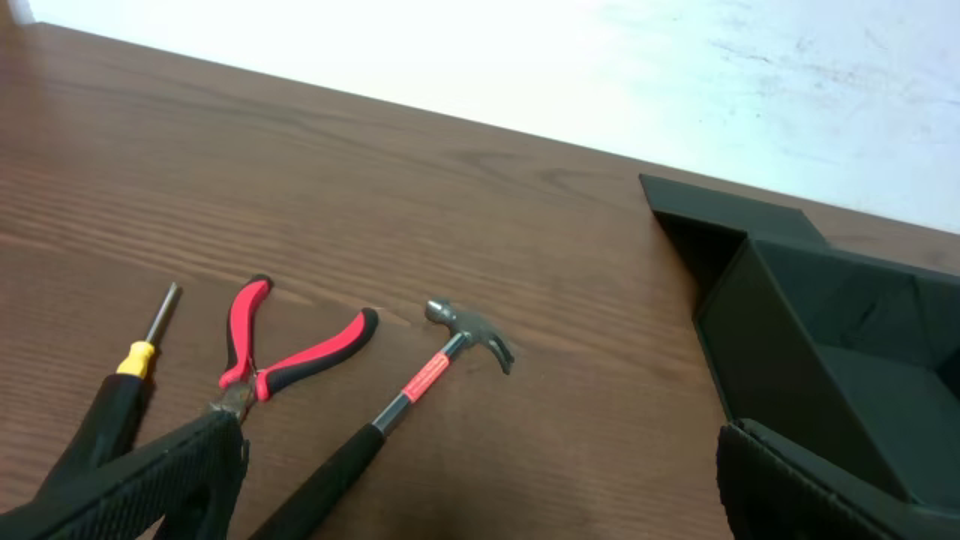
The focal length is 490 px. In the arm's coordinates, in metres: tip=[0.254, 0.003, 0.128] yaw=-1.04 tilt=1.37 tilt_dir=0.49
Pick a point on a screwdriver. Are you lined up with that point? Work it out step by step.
Screwdriver: pixel (101, 443)
Spot straight below the gripper: below the picture
Error right in the picture ≈ -0.135 m
Error up in the picture ≈ 0.057 m
Picture right, in the arm's axes = (cos(yaw), sin(yaw)) = (cos(-1.04), sin(-1.04)) = (0.506, -0.862)
Picture up, in the arm's axes = (-sin(yaw), cos(yaw)) = (0.862, 0.506)
Move = error right · picture right + error up · picture up = -0.135 · (0.506, -0.862) + 0.057 · (0.862, 0.506) = (-0.019, 0.145) m
Target = tip + move = (0.254, 0.003) + (-0.019, 0.145) = (0.235, 0.148) m
Distance to move = √((-0.019)² + 0.145²) = 0.146 m
Lined up (within 0.02 m)? 0.146 ≥ 0.02, so no
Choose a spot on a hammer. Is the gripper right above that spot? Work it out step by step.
Hammer: pixel (302, 512)
Spot straight below the gripper: below the picture
Error right in the picture ≈ -0.050 m
Error up in the picture ≈ 0.043 m
Picture right, in the arm's axes = (cos(yaw), sin(yaw)) = (cos(-1.04), sin(-1.04)) = (0.506, -0.862)
Picture up, in the arm's axes = (-sin(yaw), cos(yaw)) = (0.862, 0.506)
Move = error right · picture right + error up · picture up = -0.050 · (0.506, -0.862) + 0.043 · (0.862, 0.506) = (0.012, 0.065) m
Target = tip + move = (0.254, 0.003) + (0.012, 0.065) = (0.266, 0.068) m
Distance to move = √(0.012² + 0.065²) = 0.066 m
Lined up (within 0.02 m)? 0.066 ≥ 0.02, so no
